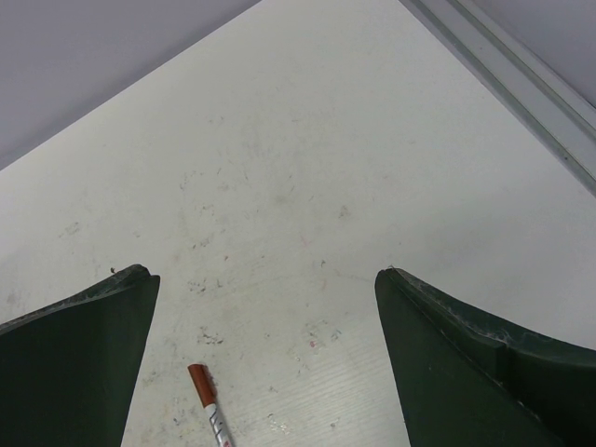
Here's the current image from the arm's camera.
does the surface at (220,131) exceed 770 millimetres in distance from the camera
No
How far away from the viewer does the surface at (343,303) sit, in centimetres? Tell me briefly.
The camera sees the surface at (343,303) at a depth of 36.5 centimetres.
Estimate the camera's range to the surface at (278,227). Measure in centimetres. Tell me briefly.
The estimated depth of the surface at (278,227) from the camera is 41.9 centimetres.
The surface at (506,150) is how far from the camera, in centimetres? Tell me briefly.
In camera coordinates, the surface at (506,150) has a depth of 37.5 centimetres.
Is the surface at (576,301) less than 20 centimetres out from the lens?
No
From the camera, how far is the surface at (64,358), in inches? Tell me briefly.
From the viewpoint of this photo, the surface at (64,358) is 3.2 inches away.
